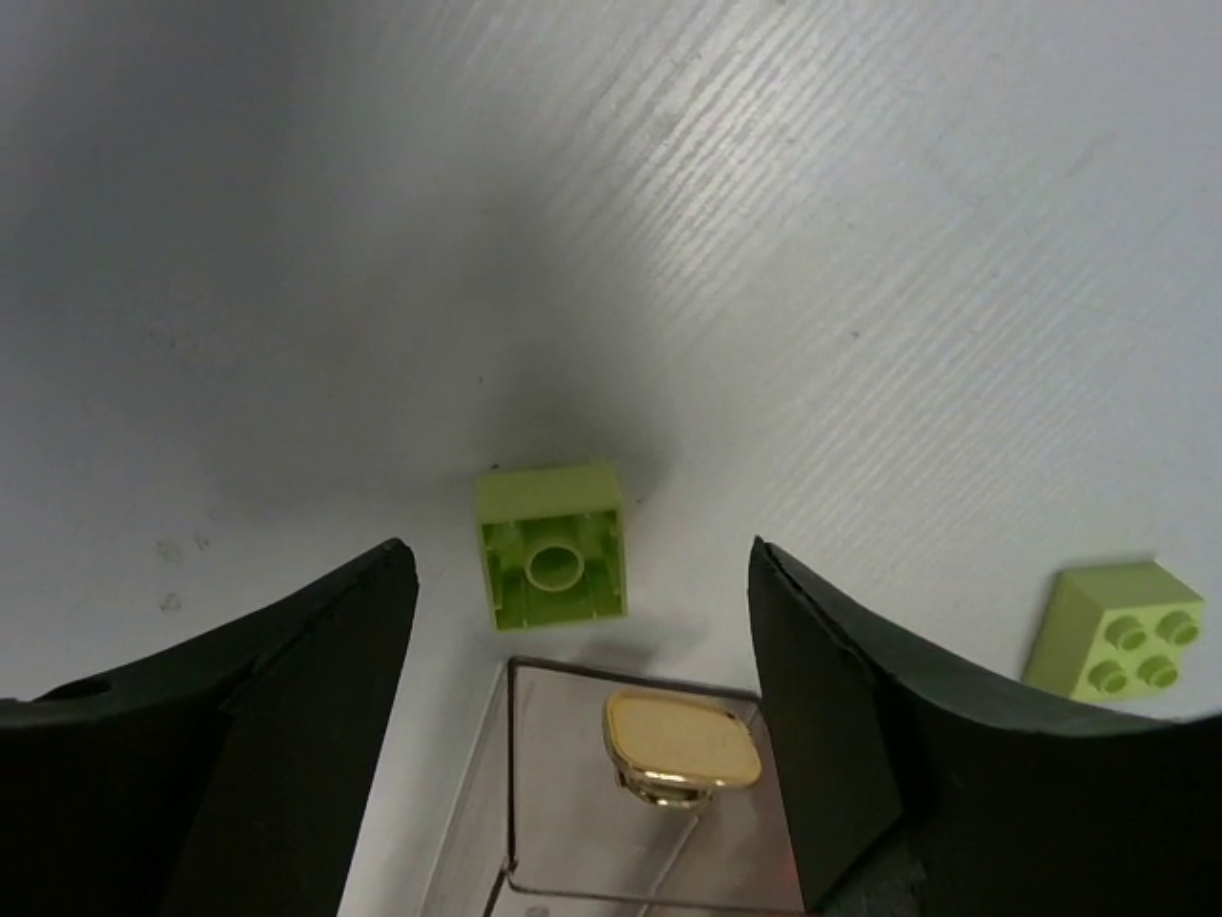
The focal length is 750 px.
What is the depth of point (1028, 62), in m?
0.15
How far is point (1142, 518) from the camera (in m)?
0.21
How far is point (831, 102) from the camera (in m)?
0.15
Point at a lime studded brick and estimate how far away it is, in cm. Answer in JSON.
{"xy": [1121, 621], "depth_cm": 20.4}
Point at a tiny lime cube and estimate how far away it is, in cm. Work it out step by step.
Position in the image: (548, 524)
Edge pixels: (546, 470), (559, 622)
Apparent size = sqrt((559 - 546)^2 + (622 - 470)^2) = 153 px
Actual size ≈ 3.5 cm
Distance from the camera = focal length * actual size / apparent size = 750 * 3.5 / 153 = 17.2 cm
